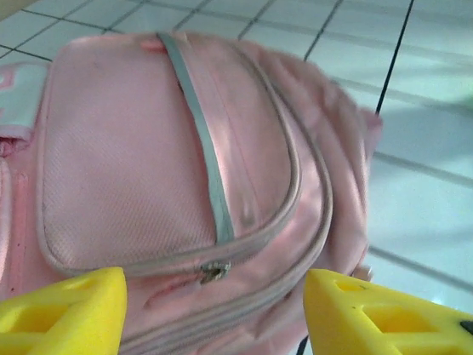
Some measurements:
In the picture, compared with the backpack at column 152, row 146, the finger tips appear lower.
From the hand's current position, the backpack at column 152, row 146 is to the left.
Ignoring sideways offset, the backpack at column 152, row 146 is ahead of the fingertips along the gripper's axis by 11.1 centimetres.
